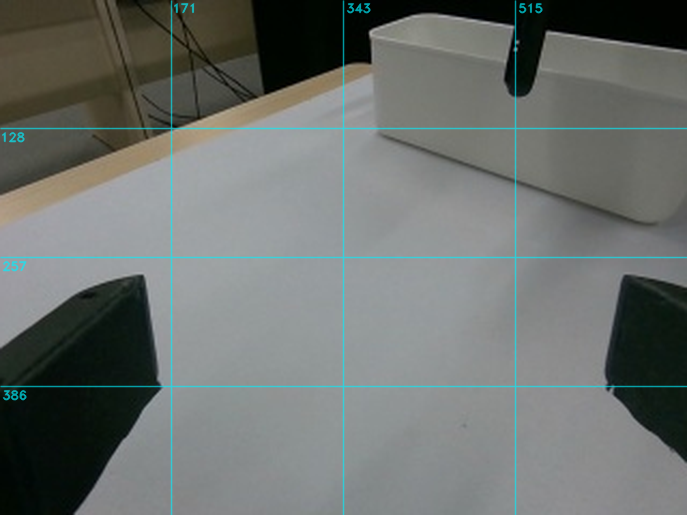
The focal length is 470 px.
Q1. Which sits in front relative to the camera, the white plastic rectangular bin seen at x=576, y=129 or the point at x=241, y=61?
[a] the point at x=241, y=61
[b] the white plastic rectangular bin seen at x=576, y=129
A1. b

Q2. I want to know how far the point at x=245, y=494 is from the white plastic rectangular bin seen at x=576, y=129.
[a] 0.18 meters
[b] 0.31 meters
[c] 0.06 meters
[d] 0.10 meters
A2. b

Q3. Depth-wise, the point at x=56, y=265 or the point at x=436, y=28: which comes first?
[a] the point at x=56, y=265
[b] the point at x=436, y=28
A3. a

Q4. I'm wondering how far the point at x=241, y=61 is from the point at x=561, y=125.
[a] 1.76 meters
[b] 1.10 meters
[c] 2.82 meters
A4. a

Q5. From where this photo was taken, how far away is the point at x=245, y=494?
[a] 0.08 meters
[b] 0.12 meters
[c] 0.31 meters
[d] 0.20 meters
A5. d

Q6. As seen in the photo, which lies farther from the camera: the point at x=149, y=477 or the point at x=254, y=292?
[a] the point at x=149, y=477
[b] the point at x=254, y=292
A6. b

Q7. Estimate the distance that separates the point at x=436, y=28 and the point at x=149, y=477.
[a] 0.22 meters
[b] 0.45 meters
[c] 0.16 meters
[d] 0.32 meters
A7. b

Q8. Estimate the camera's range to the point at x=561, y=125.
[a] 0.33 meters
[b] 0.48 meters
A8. a

